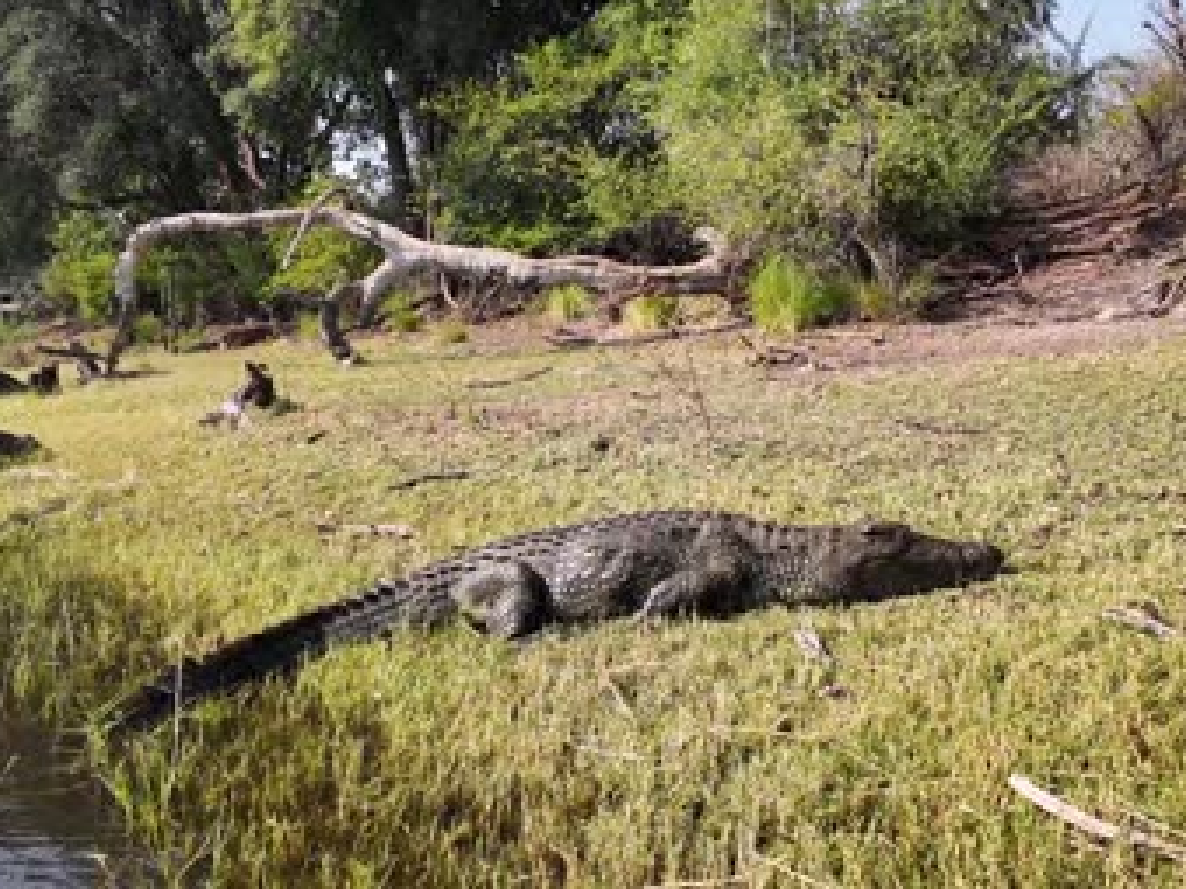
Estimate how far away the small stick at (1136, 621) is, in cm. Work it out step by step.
Endpoints: (1104, 608), (1181, 632)
Real size: about 24.1 cm
Size in the image = sqrt((1181 - 1104)^2 + (632 - 608)^2) = 81 px
Focal length: about 1350 px
Depth = focal length * real size / size in the image = 1350 * 24.1 / 81 = 401.7 cm
